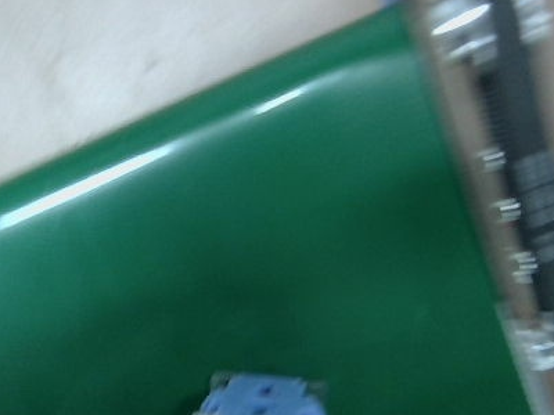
1. What is the distance between the camera and the surface at 374,356, in cm? Reply in plain English.
Roughly 17.1cm.
2. Estimate depth: the surface at 445,14. (Unit: cm) Reply in plain English.
Estimated at 15.7cm.
3. For this image, determine the depth of the surface at 316,216. (Unit: cm) Reply in plain English.
Looks like 16.6cm.
4. distance from camera to the surface at 373,89, in cm? Reply in plain English.
Depth: 15.9cm.
5. what depth is the surface at 254,18 at
(Unit: cm) Reply in plain English.
Roughly 22.9cm.
6. dist the surface at 316,216 to the surface at 461,17, in cm? Reply in plain English.
My estimate is 5.8cm.
